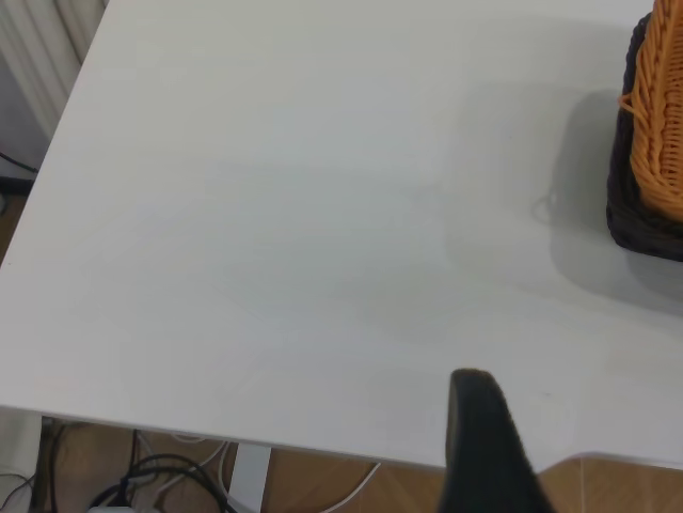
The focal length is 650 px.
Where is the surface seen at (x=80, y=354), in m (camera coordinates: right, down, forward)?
(-0.194, 0.065, 0.478)

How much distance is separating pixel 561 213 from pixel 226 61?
0.32m

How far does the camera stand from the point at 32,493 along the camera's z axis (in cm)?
121.4

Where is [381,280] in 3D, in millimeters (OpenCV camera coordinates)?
(26, 13, 509)

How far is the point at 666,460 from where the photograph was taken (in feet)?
0.40

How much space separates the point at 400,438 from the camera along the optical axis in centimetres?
45.8

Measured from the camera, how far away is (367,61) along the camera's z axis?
0.60m

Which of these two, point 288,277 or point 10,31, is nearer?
point 288,277

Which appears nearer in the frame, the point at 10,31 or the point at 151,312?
the point at 151,312

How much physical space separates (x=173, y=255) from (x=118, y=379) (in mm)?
102

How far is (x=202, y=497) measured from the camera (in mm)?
1218

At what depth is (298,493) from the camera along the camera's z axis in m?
1.23

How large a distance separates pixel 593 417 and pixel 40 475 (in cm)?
111.7

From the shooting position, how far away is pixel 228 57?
23.58 inches

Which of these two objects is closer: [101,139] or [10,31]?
[101,139]

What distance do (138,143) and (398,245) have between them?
0.777 ft

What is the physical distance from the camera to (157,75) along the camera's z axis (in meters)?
0.59

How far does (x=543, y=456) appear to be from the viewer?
1.496ft

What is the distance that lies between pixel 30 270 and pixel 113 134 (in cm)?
13.5

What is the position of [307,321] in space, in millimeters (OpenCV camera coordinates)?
(-31, 43, 493)

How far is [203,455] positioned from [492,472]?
1.26 m
